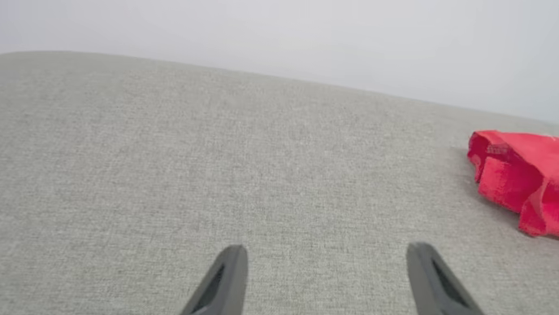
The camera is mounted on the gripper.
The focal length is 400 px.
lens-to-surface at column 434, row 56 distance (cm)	58.7
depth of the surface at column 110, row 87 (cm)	38.1
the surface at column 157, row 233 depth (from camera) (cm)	23.7
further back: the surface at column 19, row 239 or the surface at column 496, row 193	surface at column 496, row 193
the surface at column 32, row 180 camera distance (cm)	27.0
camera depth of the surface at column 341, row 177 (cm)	29.1
